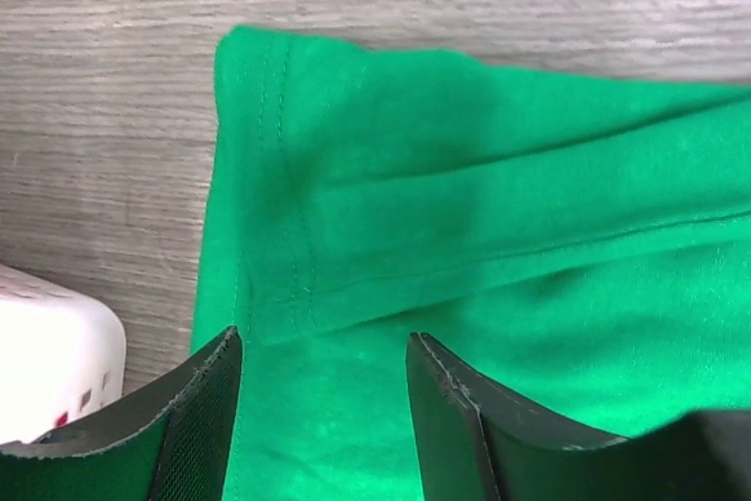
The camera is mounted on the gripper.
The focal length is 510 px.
After exchanging the two side halves of this picture, would the left half contain the part of the white basket at (x=26, y=353)?
No

Should the camera pan right to bring the green t-shirt at (x=546, y=221) to the centre of the shot?
Yes

Which edge of the photo, right or left, is the green t-shirt at (x=546, y=221) nearer to?
Right

